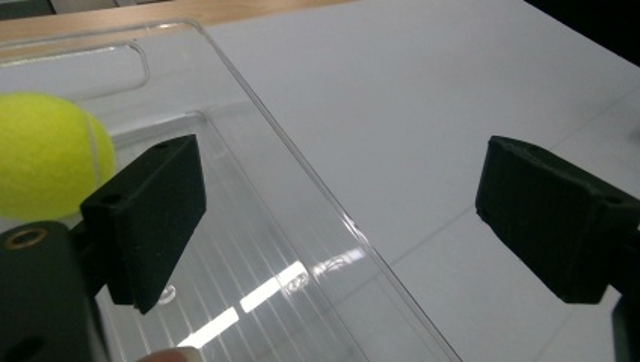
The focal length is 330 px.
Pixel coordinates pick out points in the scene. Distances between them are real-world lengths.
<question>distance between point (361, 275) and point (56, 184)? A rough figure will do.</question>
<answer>As the crow flies, point (361, 275) to point (56, 184) is 169 millimeters.</answer>
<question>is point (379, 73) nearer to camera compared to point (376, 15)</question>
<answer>Yes</answer>
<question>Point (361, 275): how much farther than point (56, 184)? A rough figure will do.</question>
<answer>How much farther point (361, 275) is than point (56, 184) from the camera: 49 millimeters.</answer>
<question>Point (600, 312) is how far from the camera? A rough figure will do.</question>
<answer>Looking through the camera, point (600, 312) is about 222 millimeters away.</answer>
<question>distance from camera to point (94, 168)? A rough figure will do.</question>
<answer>Point (94, 168) appears at a camera distance of 166 millimeters.</answer>
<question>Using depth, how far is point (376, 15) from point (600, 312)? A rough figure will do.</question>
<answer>Point (376, 15) and point (600, 312) sit about 380 millimeters from each other.</answer>
